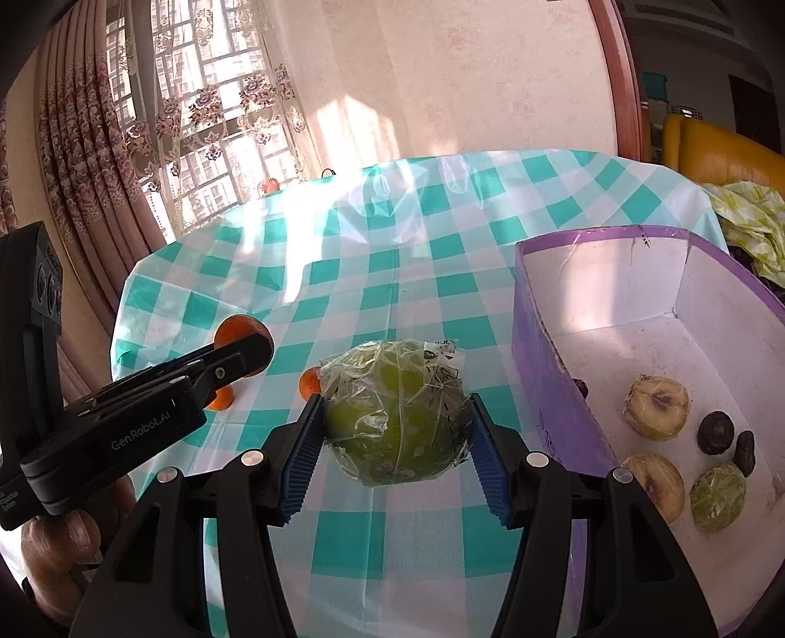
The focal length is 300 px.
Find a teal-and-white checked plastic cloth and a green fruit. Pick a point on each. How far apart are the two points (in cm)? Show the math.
Teal-and-white checked plastic cloth: pixel (402, 249), depth ≈ 54.7 cm
Green fruit: pixel (396, 421), depth ≈ 9.2 cm
Difference across the image ≈ 17.2 cm
Depth difference = 54.7 - 9.2 = 45.5 cm
Straight-line distance = √(difference across the image² + depth difference²) = √(17.2² + 45.5²) = 48.6 cm
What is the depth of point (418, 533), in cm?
18.0
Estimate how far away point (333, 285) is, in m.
0.516
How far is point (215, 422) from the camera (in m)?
0.309
